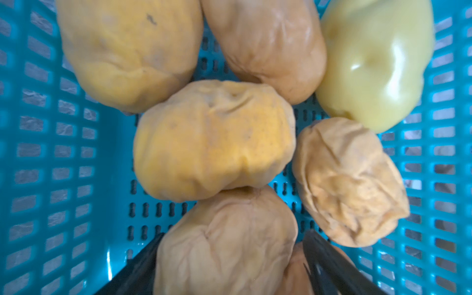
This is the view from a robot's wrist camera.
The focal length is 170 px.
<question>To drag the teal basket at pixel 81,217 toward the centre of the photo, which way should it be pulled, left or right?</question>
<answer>right</answer>
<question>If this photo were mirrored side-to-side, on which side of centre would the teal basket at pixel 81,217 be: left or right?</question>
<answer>right</answer>
